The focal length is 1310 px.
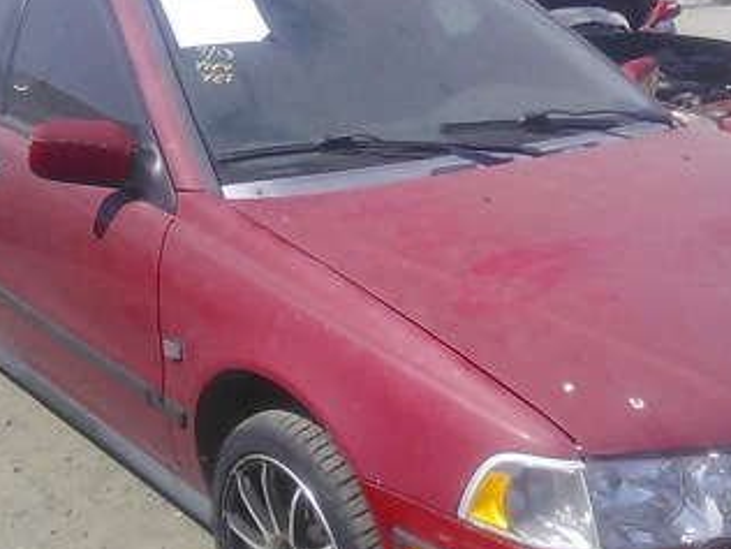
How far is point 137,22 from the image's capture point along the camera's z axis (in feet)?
11.4

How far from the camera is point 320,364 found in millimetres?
2637

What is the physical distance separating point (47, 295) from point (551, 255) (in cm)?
161

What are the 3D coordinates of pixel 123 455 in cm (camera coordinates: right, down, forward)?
(-65, 49, 359)

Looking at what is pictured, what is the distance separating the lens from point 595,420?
7.54ft

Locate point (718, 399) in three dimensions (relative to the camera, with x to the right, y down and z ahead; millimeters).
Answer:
(644, 228, 2344)

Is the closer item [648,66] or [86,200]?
[86,200]

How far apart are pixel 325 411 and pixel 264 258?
1.38ft

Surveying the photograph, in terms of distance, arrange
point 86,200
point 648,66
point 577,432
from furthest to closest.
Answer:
point 648,66 → point 86,200 → point 577,432

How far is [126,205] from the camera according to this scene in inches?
130

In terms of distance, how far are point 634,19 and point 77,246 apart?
398 cm

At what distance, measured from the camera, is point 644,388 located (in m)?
2.36

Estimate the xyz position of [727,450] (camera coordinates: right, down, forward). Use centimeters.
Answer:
(65, 32, 230)

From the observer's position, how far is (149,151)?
10.7 ft

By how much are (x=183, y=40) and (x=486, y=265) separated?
3.75 feet

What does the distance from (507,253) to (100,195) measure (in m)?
1.17

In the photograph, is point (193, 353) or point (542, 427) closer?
point (542, 427)

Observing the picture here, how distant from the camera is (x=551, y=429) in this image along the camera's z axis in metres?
2.28

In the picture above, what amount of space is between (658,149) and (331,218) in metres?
1.05

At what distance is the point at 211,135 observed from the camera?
323 cm

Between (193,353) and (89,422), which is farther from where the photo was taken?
(89,422)

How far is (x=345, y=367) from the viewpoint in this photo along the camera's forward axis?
258 centimetres

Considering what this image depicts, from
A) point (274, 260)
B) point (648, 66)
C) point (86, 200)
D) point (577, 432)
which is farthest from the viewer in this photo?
point (648, 66)
